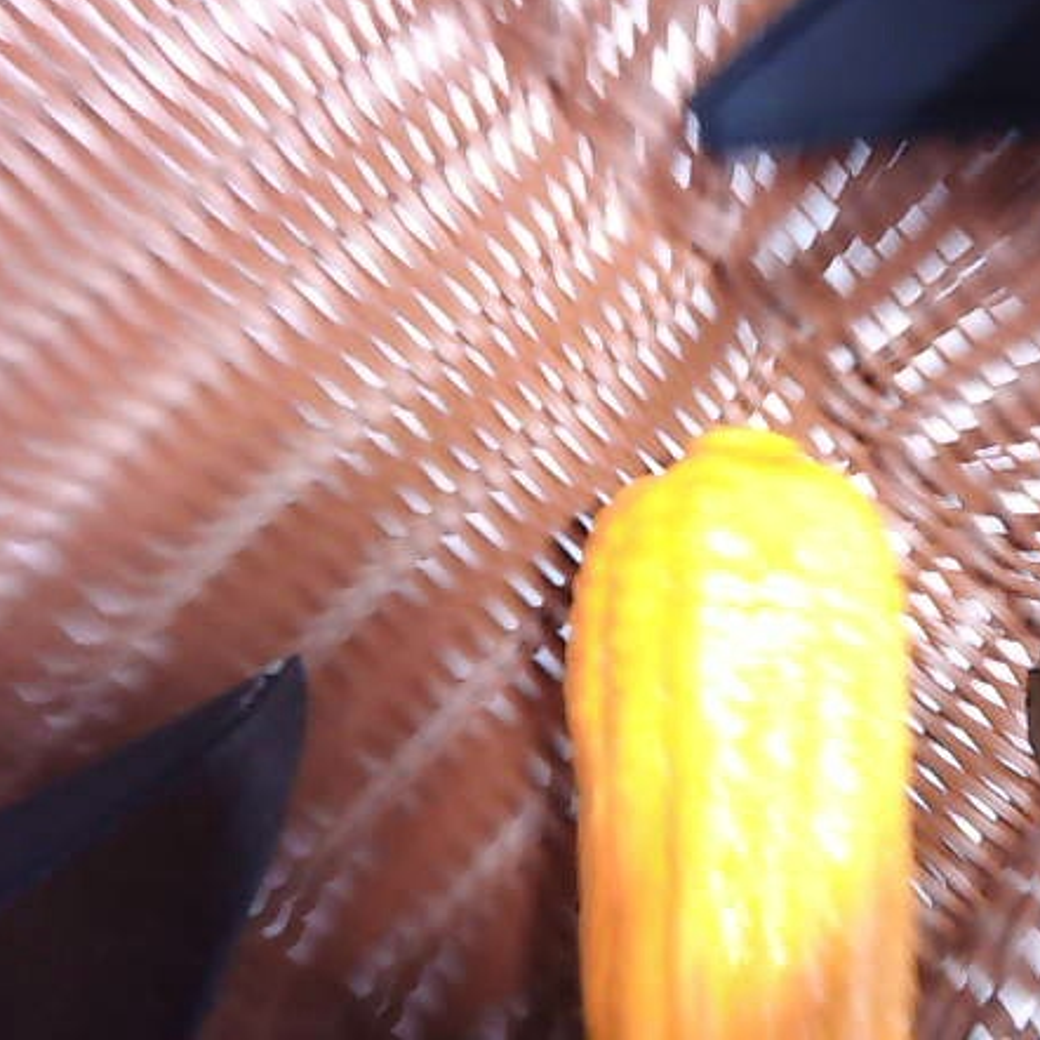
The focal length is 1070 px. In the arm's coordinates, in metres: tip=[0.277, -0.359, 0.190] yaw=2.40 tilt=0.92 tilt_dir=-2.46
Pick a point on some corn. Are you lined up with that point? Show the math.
Corn: at (742, 735)
Where the gripper would land if lowered straight down: (671, 692)
Offset right in the image ~ 0.006 m
Offset up in the image ~ -0.008 m
Image right, in the arm's axes = (cos(yaw), sin(yaw)) = (cos(2.40), sin(2.40)) = (-0.737, 0.675)
Image up, in the arm's axes = (-sin(yaw), cos(yaw)) = (-0.675, -0.737)
Move = offset right * image right + offset up * image up = 0.006 * (-0.737, 0.675) + (-0.008) * (-0.675, -0.737) = (0.001, 0.010) m
Goal = tip + move = (0.277, -0.359) + (0.001, 0.010) = (0.278, -0.349) m
Distance to move = sqrt(0.001**2 + 0.010**2) = 0.010 m
Lined up (within 0.02 m)? 0.010 < 0.02, so yes
